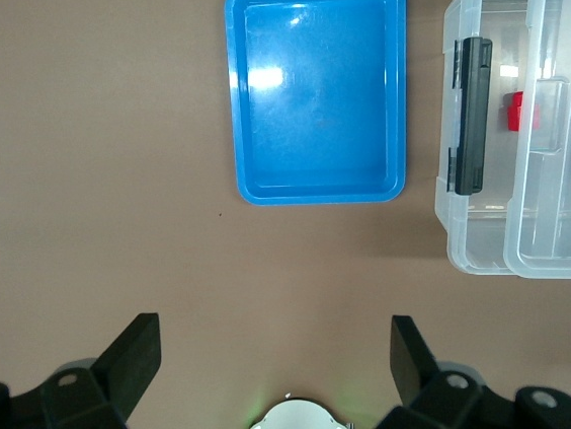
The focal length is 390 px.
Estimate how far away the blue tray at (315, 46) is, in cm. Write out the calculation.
Actual span ≈ 26.3 cm
Edge pixels: (231, 93), (404, 87)
Span in the image = √((404 − 231)² + (93 − 87)²) = 173 px
Depth = focal length × actual span / span in the image = 390 × 26.3 / 173 = 59.3 cm
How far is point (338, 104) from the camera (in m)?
0.620
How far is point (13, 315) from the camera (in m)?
0.724
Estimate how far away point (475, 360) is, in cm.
69.4
